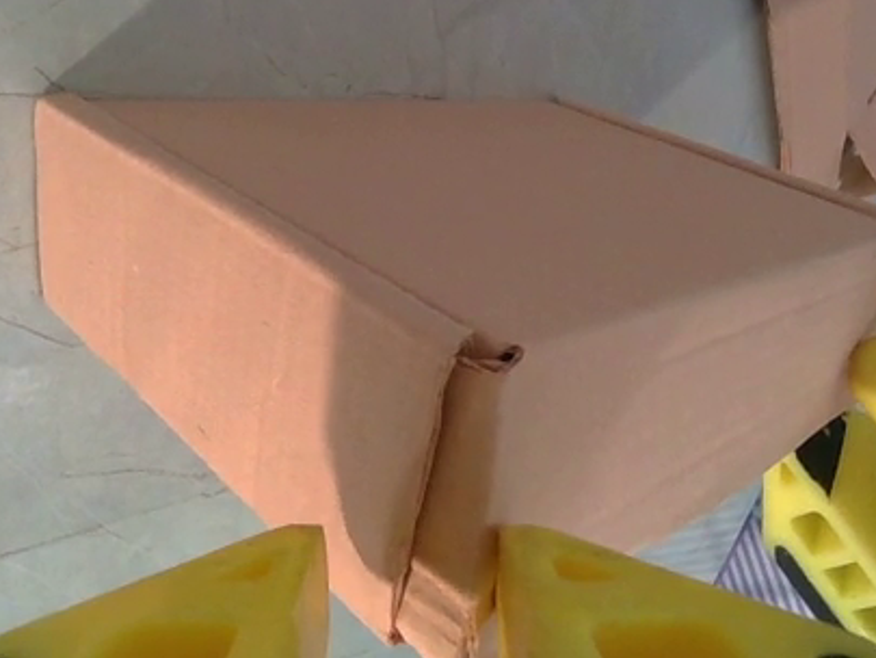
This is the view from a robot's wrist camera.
how much up/down does the arm need to go, in the gripper's own frame, to face the paper box seen at (x=427, y=323) straight on Answer: 1.0 inches up in the tool frame.
Looking at this photo, what's the depth of the paper box seen at (x=427, y=323)? Answer: The camera is 3.5 inches from the paper box seen at (x=427, y=323).
